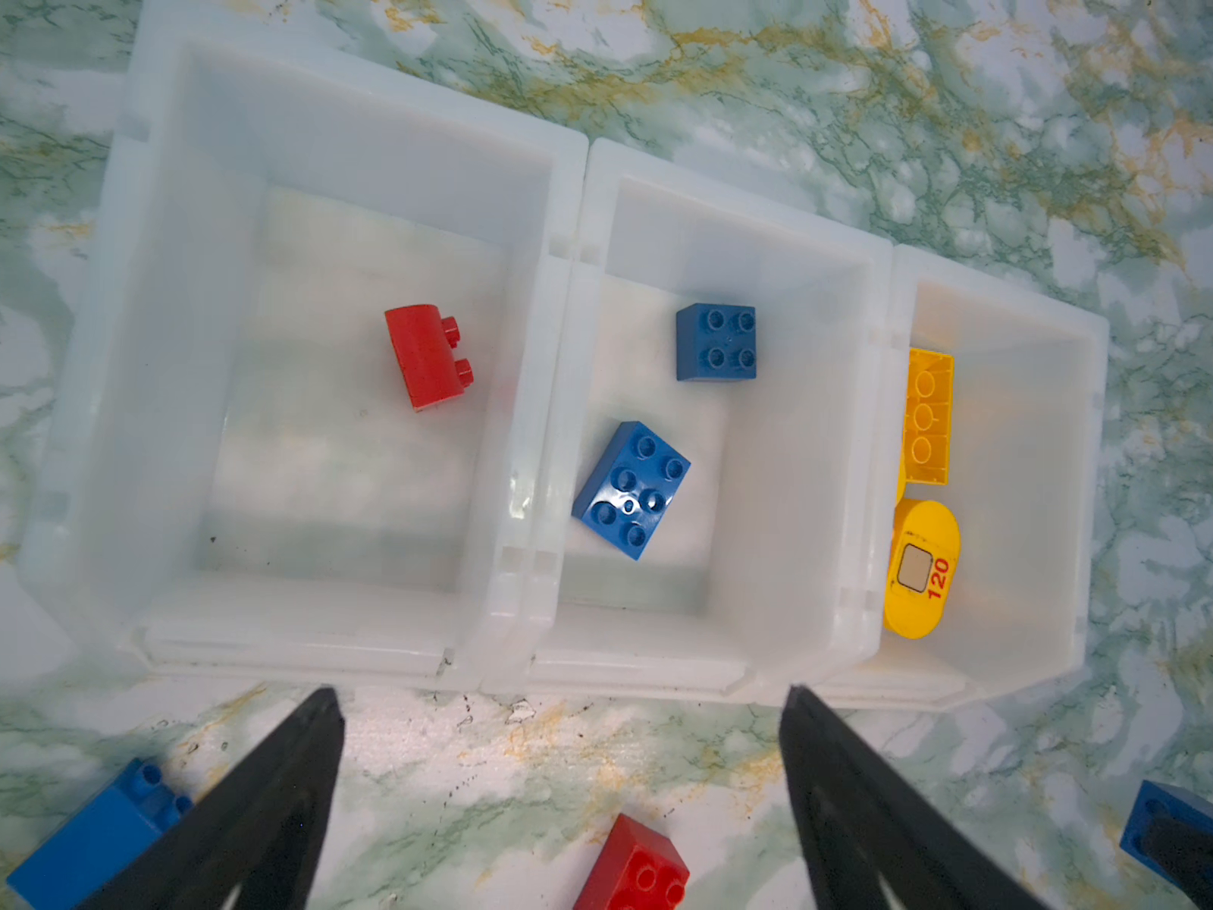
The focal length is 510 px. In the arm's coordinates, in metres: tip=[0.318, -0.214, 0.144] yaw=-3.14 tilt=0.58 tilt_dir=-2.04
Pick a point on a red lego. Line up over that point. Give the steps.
Red lego: at (423, 336)
Going straight down, the gripper lands at: (496, 622)
Error right in the picture ≈ -0.020 m
Error up in the picture ≈ 0.083 m
Picture right, in the arm's axes = (cos(yaw), sin(yaw)) = (cos(-3.14), sin(-3.14)) = (-1.000, -0.002)
Picture up, in the arm's axes = (-sin(yaw), cos(yaw)) = (0.002, -1.000)
Move = error right · picture right + error up · picture up = -0.020 · (-1.000, -0.002) + 0.083 · (0.002, -1.000) = (0.020, -0.083) m
Goal = tip + move = (0.318, -0.214) + (0.020, -0.083) = (0.338, -0.297) m
Distance to move = √(0.020² + (-0.083)²) = 0.085 m
Lined up already (within 0.02 m)? 0.085 ≥ 0.02, so no
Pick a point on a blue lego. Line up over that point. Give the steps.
Blue lego: at (630, 487)
Going straight down, the gripper lands at: (496, 622)
Error right in the picture ≈ 0.067 m
Error up in the picture ≈ 0.031 m
Picture right, in the arm's axes = (cos(yaw), sin(yaw)) = (cos(-3.14), sin(-3.14)) = (-1.000, -0.002)
Picture up, in the arm's axes = (-sin(yaw), cos(yaw)) = (0.002, -1.000)
Move = error right · picture right + error up · picture up = 0.067 · (-1.000, -0.002) + 0.031 · (0.002, -1.000) = (-0.067, -0.031) m
Goal = tip + move = (0.318, -0.214) + (-0.067, -0.031) = (0.251, -0.245) m
Distance to move = √((-0.067)² + (-0.031)²) = 0.074 m
Lined up already (within 0.02 m)? 0.074 ≥ 0.02, so no
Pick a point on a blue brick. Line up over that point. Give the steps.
Blue brick: at (716, 352)
Going straight down, the gripper lands at: (496, 622)
Error right in the picture ≈ 0.110 m
Error up in the picture ≈ 0.087 m
Picture right, in the arm's axes = (cos(yaw), sin(yaw)) = (cos(-3.14), sin(-3.14)) = (-1.000, -0.002)
Picture up, in the arm's axes = (-sin(yaw), cos(yaw)) = (0.002, -1.000)
Move = error right · picture right + error up · picture up = 0.110 · (-1.000, -0.002) + 0.087 · (0.002, -1.000) = (-0.110, -0.087) m
Goal = tip + move = (0.318, -0.214) + (-0.110, -0.087) = (0.208, -0.301) m
Distance to move = √((-0.110)² + (-0.087)²) = 0.140 m
Lined up already (within 0.02 m)? 0.140 ≥ 0.02, so no
